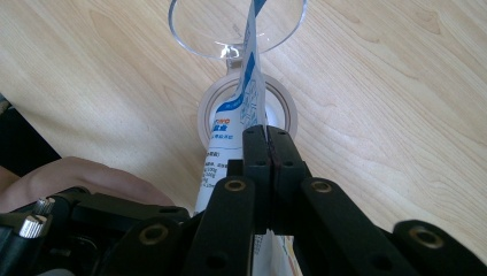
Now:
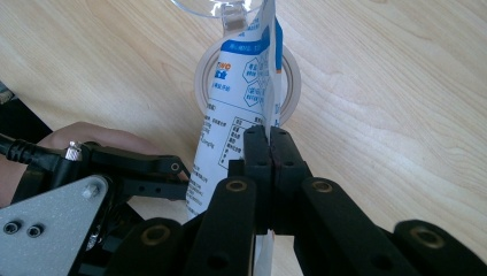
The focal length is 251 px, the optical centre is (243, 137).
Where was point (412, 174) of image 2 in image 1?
[398, 204]
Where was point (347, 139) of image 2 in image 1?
[338, 169]
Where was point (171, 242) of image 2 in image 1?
on the gripper
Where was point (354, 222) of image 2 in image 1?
on the gripper
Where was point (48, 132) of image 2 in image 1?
[46, 150]
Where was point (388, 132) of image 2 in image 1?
[376, 164]
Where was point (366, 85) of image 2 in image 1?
[358, 118]
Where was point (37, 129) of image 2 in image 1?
[34, 142]
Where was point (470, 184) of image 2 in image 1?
[450, 216]
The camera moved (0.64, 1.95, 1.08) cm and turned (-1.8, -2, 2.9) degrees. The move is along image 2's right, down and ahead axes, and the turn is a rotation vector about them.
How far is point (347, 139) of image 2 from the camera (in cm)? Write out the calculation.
In image 1: (338, 169)
Lens distortion: small
With the camera's turn undone = (338, 169) rotated by (1.8, 2, -2.9) degrees = (349, 156)
Shift in y = 156 - 139 = 17 px
Pixels from centre = 156 - 137 = 19 px
Depth = (focal length × move down - pixels from centre × move ahead) / shift = (251 × 1.95 - 19 × 1.08) / 17 = (489.45 - 20.52) / 17 = 468.93 / 17 = 27.6 cm
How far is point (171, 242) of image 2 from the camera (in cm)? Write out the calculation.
In image 1: it moves with the camera, so can't triangulate
Estimated depth ≈ 5.5 cm
